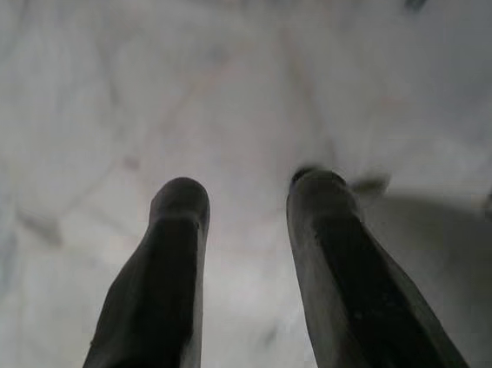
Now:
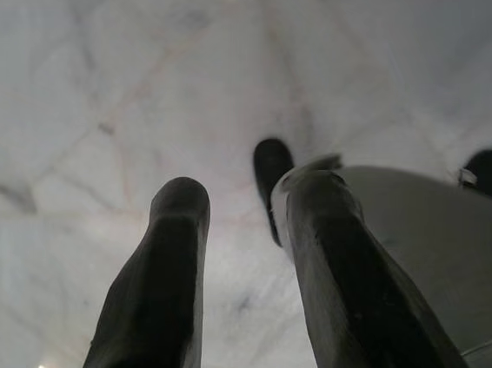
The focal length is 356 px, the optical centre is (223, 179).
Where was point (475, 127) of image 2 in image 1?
out of view
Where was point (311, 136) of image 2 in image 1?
[333, 168]
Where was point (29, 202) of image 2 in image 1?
[54, 236]
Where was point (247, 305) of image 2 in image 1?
[274, 337]
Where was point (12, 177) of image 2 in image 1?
[38, 212]
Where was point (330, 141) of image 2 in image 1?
[352, 171]
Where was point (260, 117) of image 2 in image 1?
[282, 150]
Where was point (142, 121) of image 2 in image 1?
[167, 156]
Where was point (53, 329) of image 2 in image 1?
[77, 362]
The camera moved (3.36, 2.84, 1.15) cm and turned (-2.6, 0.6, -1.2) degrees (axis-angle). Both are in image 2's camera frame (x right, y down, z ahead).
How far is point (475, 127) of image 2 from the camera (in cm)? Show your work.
In image 1: out of view, so can't triangulate
Depth by eye ≈ 56.0 cm
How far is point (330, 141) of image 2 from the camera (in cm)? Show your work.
In image 1: (352, 171)
Lens distortion: small
Corrected for the turn = (352, 171) rotated by (2.6, -0.6, 1.2) degrees = (348, 158)
Shift in x = 348 - 330 = 18 px
Pixels from centre = 348 - 223 = 125 px
Depth = (focal length × move right - pixels from centre × move ahead) / shift = (356 × 3.36 - 125 × 1.15) / 18 = (1196.16 - 143.75) / 18 = 1052.41 / 18 = 58.5 cm
